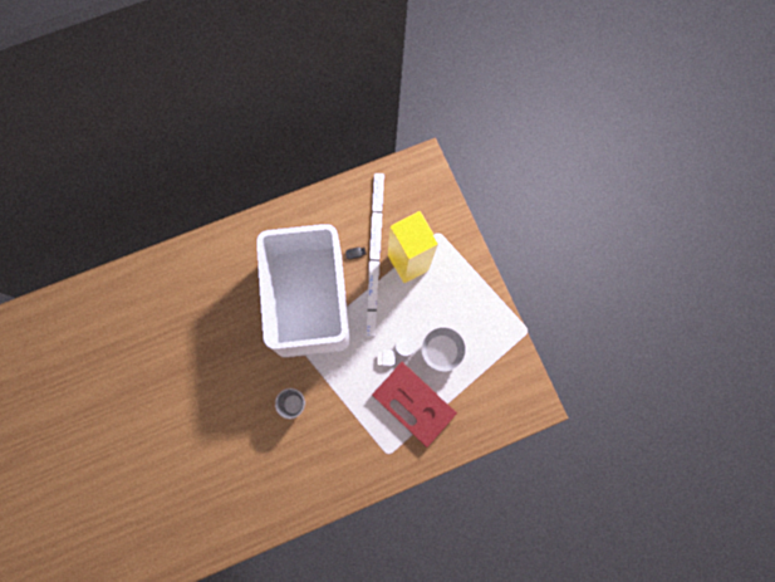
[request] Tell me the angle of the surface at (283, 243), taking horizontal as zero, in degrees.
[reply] 90
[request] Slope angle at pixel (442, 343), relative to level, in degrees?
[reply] 1
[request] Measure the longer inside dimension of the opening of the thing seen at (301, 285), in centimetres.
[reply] 17.3
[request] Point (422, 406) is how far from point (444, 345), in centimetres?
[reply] 11.1
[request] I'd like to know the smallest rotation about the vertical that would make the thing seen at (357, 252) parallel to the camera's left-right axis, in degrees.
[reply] 12
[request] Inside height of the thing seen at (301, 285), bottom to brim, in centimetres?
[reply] 10.9
